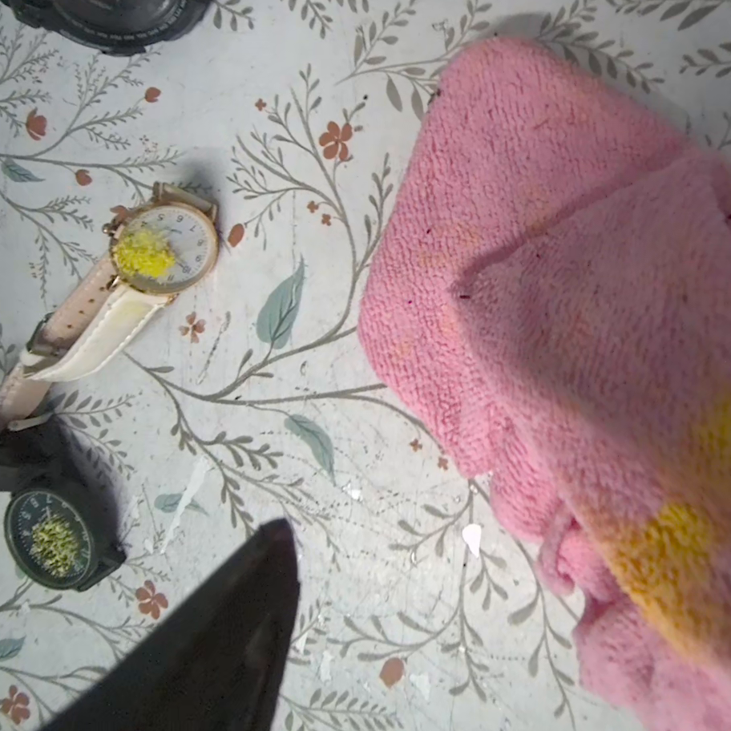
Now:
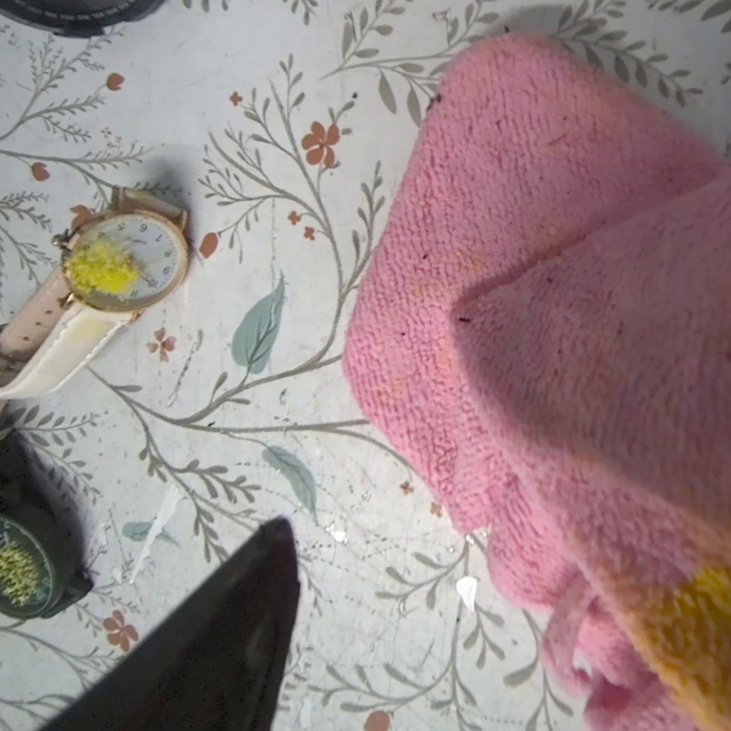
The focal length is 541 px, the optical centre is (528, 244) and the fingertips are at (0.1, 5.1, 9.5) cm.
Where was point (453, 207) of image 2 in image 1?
[452, 186]
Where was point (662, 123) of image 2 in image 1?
[630, 107]
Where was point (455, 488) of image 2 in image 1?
[460, 436]
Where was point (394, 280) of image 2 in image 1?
[402, 253]
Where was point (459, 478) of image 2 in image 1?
[463, 426]
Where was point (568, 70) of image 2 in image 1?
[548, 65]
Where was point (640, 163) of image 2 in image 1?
[612, 142]
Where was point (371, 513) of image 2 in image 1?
[384, 471]
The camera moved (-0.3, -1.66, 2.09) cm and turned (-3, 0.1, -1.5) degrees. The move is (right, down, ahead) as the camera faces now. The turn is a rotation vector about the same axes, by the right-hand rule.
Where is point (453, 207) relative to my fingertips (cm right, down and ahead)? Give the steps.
Match in image 1: (452, 186)
Lens distortion: small
Corrected for the turn = (452, 186) rotated by (3, -0.1, 1.5) degrees = (452, 155)
Parallax in y = 155 − 207 = -52 px
Pixels from centre = 155 − 244 = -89 px
Depth = (focal length × move down − pixels from centre × move ahead) / parallax = (541 × (-1.66) − (-89) × 2.09) / (-52) = (-898.06 − (-186.01)) / (-52) = -712.05 / (-52) = 13.7 cm
Right of the camera = (x − centre x) × depth / focal length = (453 − 528) × 13.7 / 541 = -1.9 cm
Down from the camera = (y − centre y) × depth / focal length = (207 − 244) × 13.7 / 541 = -0.9 cm
From the fingertips = (right, down, depth) − fingertips = (-1.9, -0.9, 13.7) − (0.1, 5.1, 9.5) = (-2.0, -6.0, 4.2) cm
Between the fingers? no
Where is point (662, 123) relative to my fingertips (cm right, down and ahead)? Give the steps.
Match in image 1: (630, 107)
Lens distortion: small, but non-square pixels can throw off triangulation
Estimated depth ≈ 13.5 cm
Right of the camera ≈ 3.4 cm
Down from the camera ≈ -2.8 cm
From the fingertips = (right, down, depth) − fingertips = (3.4, -2.8, 13.5) − (0.1, 5.1, 9.5) = (3.3, -7.9, 4.0) cm
Between the fingers? no
